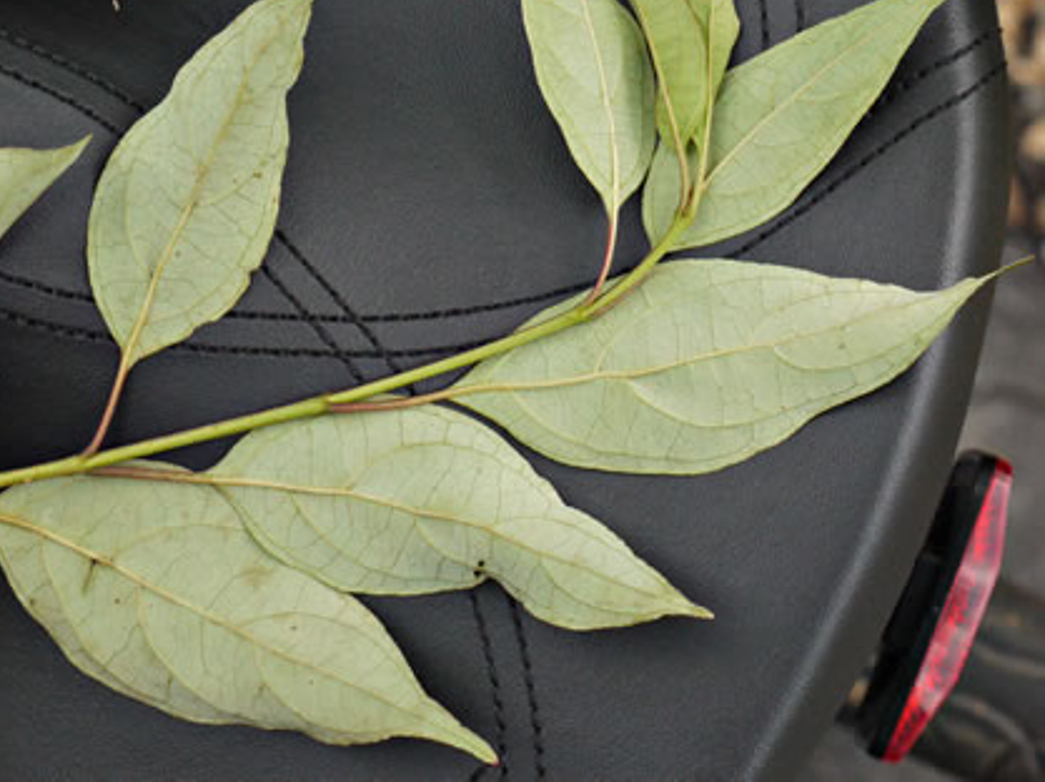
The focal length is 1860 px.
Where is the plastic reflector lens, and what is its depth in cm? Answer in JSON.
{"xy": [958, 617], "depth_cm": 43.2}
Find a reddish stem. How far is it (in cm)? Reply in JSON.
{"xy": [607, 259], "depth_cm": 38.0}
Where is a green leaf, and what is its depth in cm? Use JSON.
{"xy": [705, 367], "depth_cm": 37.1}
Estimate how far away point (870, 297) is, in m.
0.37
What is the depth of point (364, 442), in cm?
37.2
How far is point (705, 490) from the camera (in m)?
0.40
